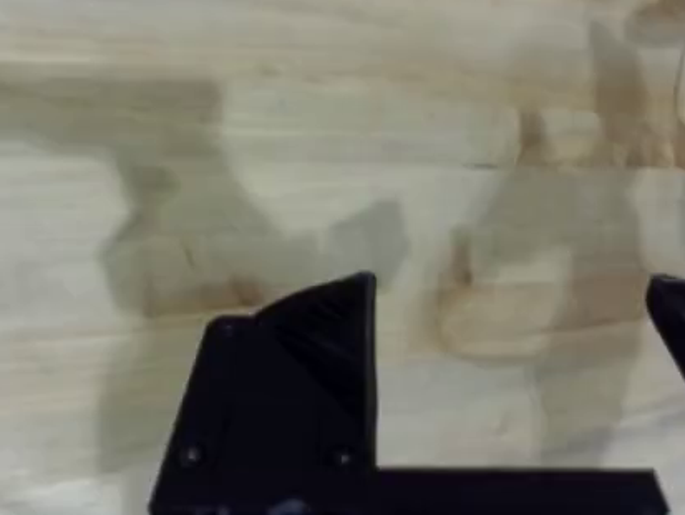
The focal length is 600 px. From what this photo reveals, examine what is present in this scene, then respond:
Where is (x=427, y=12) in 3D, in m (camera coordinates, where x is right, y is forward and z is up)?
(0.060, 0.423, 0.172)

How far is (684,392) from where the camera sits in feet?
1.898

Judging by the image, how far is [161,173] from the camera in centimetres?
36.4

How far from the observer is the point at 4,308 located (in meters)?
0.339

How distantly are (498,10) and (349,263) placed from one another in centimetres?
22.1

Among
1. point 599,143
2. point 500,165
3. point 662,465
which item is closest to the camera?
point 500,165

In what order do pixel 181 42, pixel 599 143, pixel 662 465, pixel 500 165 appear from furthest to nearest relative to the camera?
pixel 662 465, pixel 599 143, pixel 500 165, pixel 181 42

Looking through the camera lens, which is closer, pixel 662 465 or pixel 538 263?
pixel 538 263

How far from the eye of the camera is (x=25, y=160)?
33.6cm

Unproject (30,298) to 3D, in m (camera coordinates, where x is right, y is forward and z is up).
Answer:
(-0.172, 0.344, -0.023)

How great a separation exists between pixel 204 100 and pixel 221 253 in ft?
0.306

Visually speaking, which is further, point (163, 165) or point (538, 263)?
point (538, 263)

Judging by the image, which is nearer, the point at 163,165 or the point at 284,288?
the point at 163,165

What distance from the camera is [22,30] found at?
1.080 feet

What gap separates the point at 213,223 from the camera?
0.379m

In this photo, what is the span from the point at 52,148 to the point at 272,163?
12.5 cm

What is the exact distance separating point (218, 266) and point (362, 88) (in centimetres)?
15.3

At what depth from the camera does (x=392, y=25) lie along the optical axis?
41.4cm

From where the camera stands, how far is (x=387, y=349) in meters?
0.438

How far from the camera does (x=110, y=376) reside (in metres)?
0.365

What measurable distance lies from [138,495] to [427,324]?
22.3 centimetres

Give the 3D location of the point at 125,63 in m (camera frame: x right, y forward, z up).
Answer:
(-0.123, 0.350, 0.110)

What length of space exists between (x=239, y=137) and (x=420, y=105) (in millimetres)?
133
